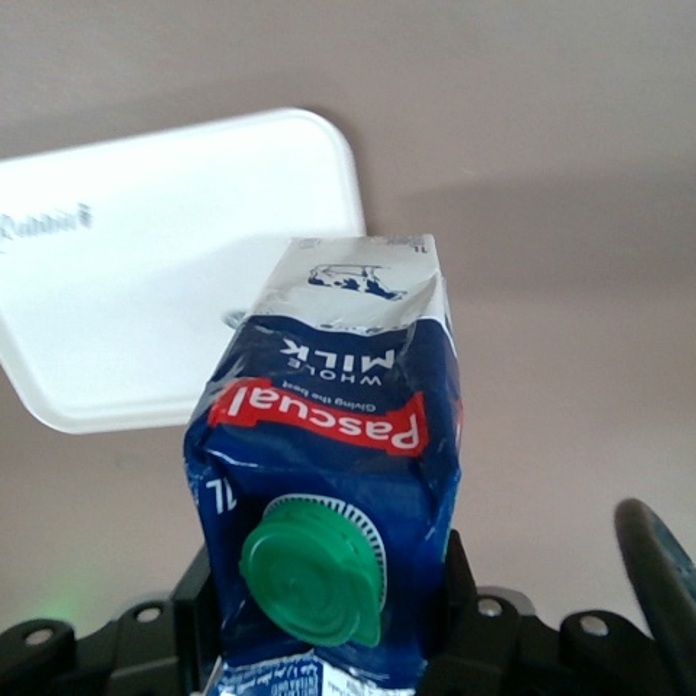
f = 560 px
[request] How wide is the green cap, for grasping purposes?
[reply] 29 millimeters
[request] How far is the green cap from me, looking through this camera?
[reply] 112 millimeters
